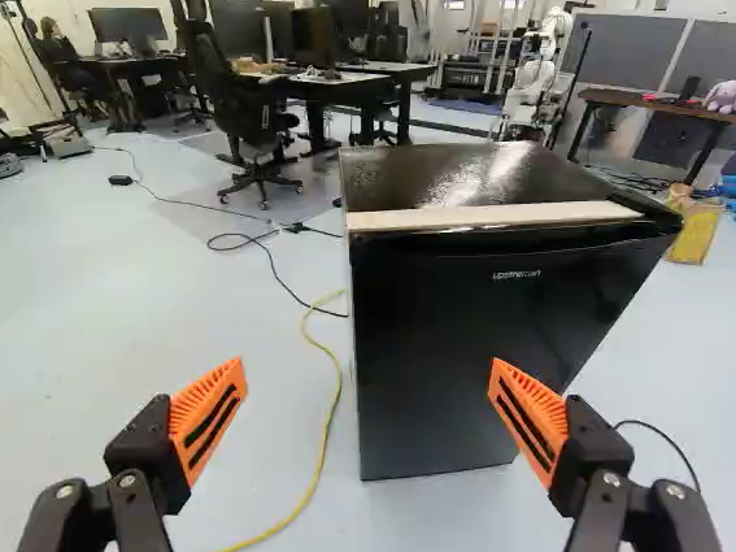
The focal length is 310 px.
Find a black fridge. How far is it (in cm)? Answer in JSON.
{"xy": [484, 352], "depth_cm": 55.6}
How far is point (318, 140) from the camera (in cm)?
338.0
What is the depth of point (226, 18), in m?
1.844
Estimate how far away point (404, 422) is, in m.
0.696
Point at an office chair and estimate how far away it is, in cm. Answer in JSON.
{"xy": [252, 120], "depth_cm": 182.8}
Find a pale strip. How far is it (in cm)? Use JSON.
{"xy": [497, 214], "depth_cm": 44.3}
